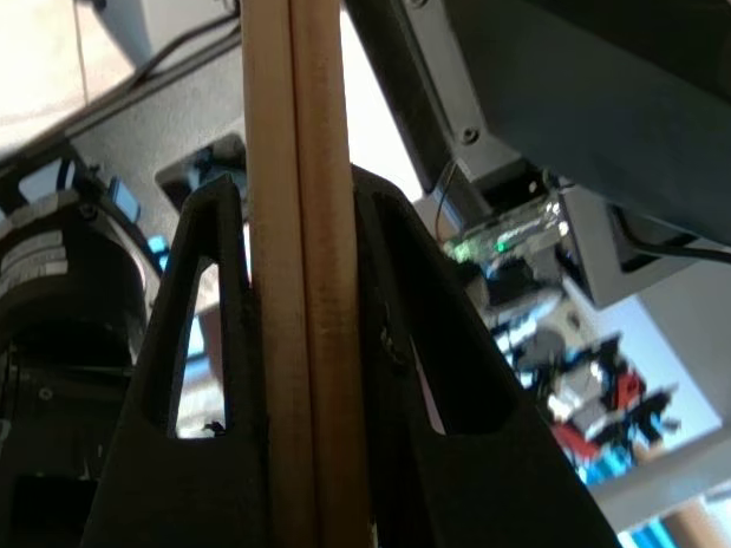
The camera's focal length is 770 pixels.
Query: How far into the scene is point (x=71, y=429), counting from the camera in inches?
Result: 12.8 in.
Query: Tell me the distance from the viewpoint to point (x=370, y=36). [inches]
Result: 15.7 in.
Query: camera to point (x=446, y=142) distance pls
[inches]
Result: 17.7 in.
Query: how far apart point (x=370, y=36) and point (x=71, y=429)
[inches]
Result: 9.5 in.
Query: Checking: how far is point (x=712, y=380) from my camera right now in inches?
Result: 50.8 in.
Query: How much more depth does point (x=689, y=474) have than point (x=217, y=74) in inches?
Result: 30.2 in.
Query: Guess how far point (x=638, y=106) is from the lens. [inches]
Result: 11.0 in.
